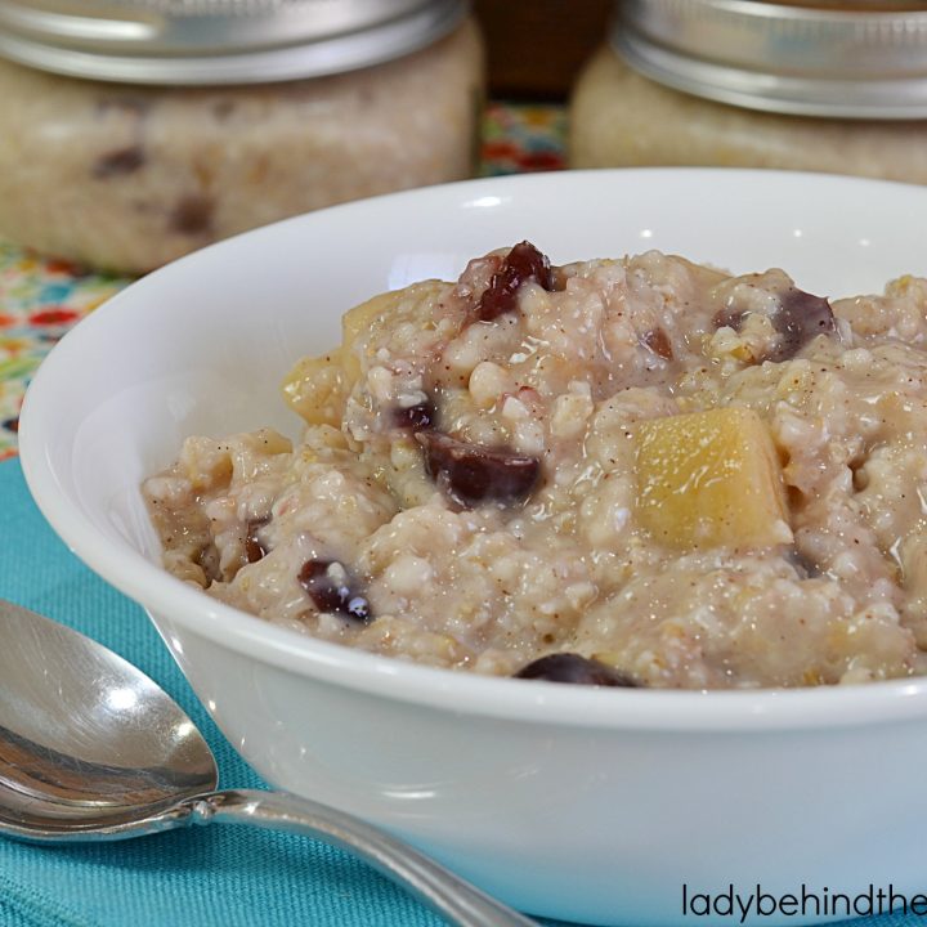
- gripper aperture needed for the diced apple piece located at (711,480)? (in centimeters)
- 1.7cm
- what is distance of the dried cranberry located at (478,470) to the camera
(in centimeters)
- 26.0cm
